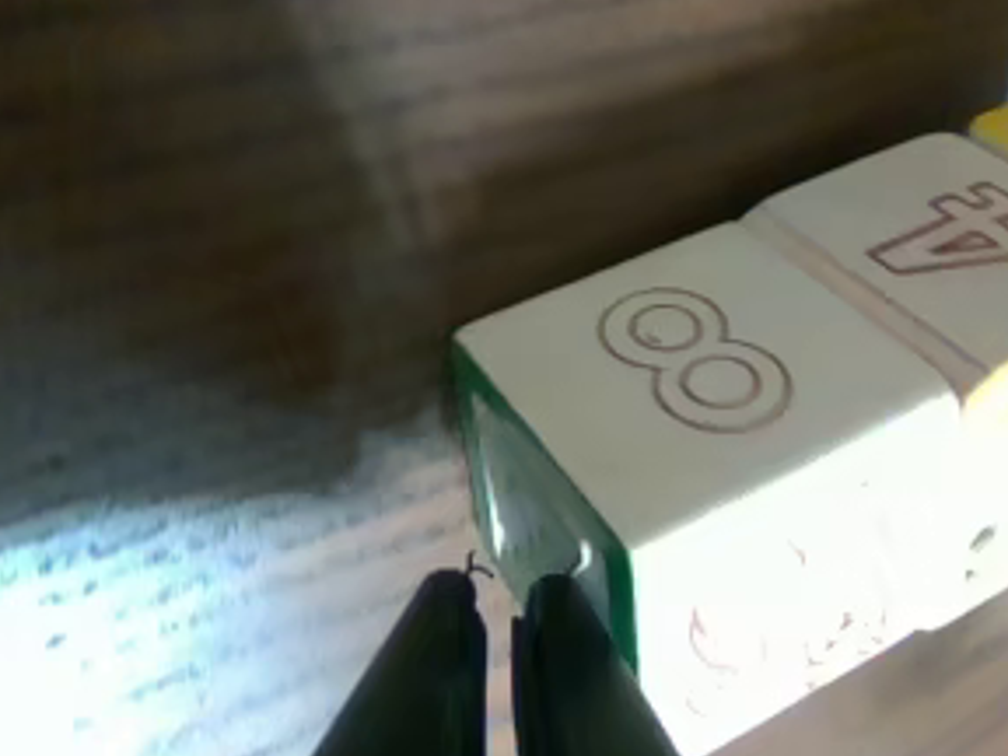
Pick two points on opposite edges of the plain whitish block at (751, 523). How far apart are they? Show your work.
Physical size ≈ 3.8 cm
Edge pixels: (603, 274), (837, 669)
Apparent size = sqrt((837 - 603)^2 + (669 - 274)^2) = 459 px
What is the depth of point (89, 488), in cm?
8.4
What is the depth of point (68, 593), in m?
0.088
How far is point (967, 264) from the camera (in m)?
0.097
